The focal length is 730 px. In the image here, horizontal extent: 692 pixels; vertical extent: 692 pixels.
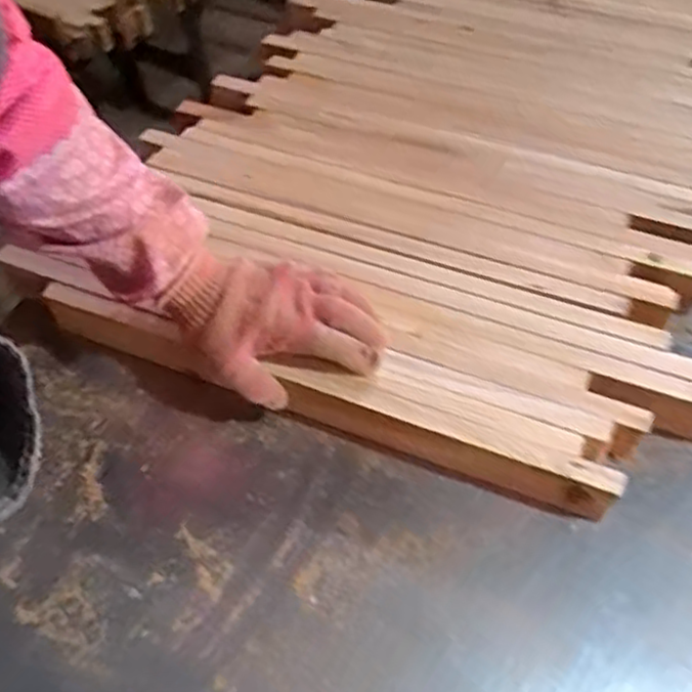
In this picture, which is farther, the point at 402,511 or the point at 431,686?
the point at 402,511

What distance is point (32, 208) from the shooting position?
472 millimetres

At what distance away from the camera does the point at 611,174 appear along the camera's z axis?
2.301ft

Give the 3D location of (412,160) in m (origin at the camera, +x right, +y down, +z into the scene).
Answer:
(0.065, -0.183, 0.722)

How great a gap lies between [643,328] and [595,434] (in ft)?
0.35

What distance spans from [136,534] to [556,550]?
1.024 feet

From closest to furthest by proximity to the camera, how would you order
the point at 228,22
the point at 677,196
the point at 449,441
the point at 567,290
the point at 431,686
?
the point at 431,686, the point at 449,441, the point at 567,290, the point at 677,196, the point at 228,22

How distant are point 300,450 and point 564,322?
0.770ft

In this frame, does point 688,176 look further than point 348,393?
Yes

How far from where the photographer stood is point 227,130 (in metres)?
0.76

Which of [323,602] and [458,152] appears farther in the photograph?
[458,152]

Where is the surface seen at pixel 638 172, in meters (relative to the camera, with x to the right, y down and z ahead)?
(0.281, -0.167, 0.703)

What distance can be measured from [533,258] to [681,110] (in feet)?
1.01

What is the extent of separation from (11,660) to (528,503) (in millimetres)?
383

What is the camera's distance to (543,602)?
519 millimetres

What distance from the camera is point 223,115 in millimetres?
775

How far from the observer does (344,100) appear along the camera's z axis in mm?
797

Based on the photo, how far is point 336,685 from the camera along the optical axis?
484mm

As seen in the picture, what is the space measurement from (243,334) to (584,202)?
352 millimetres

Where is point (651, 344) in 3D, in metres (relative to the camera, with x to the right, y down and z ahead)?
(0.238, -0.001, 0.571)

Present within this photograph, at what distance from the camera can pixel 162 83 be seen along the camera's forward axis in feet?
6.05

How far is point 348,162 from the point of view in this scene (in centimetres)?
73.3

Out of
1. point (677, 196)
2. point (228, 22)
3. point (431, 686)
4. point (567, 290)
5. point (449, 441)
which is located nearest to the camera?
point (431, 686)
